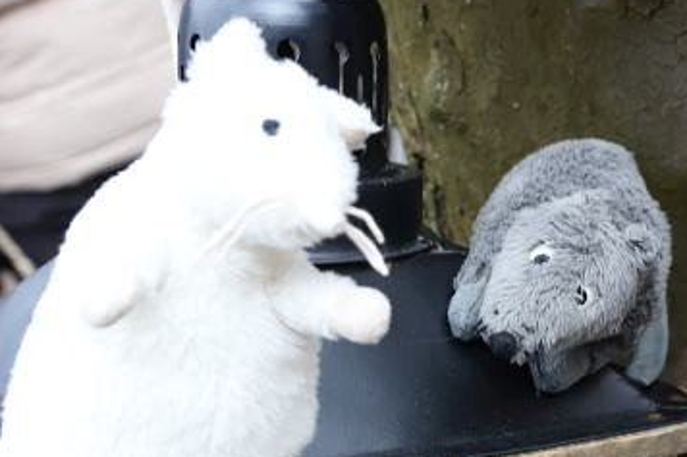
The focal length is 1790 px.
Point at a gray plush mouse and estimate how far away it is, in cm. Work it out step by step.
Location: (570, 268)
Opposite edges: (556, 394), (579, 141)
Apparent span = √((579 − 556)² + (394 − 141)²) = 254 px
Real span ≈ 6.5 cm
Distance = focal length × real span / apparent span = 1790 × 6.5 / 254 = 45.8 cm
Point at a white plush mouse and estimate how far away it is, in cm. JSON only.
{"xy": [190, 319], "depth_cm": 37.9}
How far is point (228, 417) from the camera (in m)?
0.381
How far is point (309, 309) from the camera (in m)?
0.382
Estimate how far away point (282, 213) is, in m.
0.369
